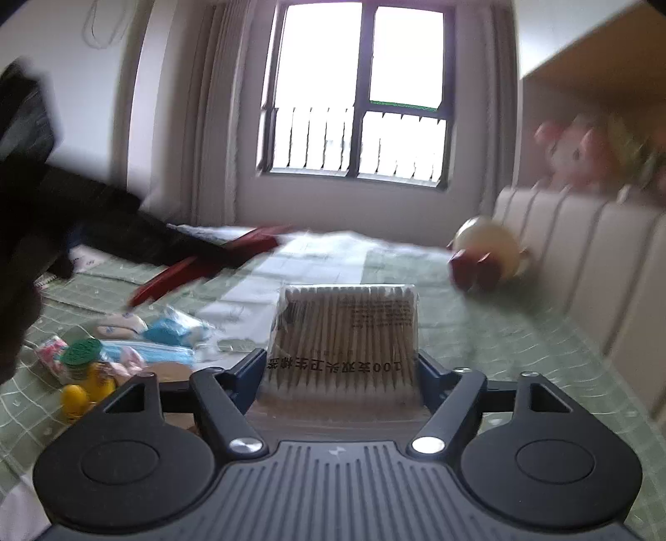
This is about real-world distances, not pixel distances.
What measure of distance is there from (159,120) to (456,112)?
6.767 ft

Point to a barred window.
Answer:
(358, 96)

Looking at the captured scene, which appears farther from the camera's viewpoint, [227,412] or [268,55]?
[268,55]

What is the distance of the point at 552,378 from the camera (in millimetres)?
408

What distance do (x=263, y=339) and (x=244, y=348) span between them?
4.2cm

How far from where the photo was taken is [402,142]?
2.028 meters

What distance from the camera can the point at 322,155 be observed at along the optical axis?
213.9 centimetres

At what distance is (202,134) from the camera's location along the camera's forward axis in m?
2.025

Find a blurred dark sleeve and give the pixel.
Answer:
[103, 225]

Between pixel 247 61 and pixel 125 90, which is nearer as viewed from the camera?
pixel 125 90

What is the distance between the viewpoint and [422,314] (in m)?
0.658

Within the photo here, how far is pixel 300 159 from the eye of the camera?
216.5 cm

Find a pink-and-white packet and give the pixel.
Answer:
[51, 354]

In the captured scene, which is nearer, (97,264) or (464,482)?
(464,482)

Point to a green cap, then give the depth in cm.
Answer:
(82, 351), 28.3 cm

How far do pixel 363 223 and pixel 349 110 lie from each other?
85.6 cm

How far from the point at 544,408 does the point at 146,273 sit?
0.911 m

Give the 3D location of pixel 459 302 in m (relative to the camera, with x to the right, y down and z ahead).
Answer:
(0.304, 0.052, 0.735)

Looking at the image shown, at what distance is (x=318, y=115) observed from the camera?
6.766ft

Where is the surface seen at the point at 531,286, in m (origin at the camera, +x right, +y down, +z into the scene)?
(0.559, 0.014, 0.772)

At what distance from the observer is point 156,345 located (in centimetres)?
40.4
